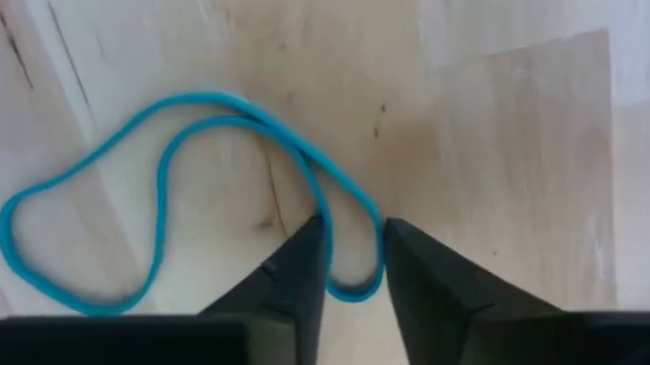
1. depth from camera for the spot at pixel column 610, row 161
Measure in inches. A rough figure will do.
3 in.
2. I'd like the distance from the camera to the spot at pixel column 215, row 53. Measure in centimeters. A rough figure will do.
7 cm.
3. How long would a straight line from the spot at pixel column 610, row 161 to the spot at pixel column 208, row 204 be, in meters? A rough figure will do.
0.09 m.
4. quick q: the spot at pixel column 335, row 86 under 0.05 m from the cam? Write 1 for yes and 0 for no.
0
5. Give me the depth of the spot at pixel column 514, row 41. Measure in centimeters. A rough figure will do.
7 cm.
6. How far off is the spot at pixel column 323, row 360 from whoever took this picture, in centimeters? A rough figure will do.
10 cm.
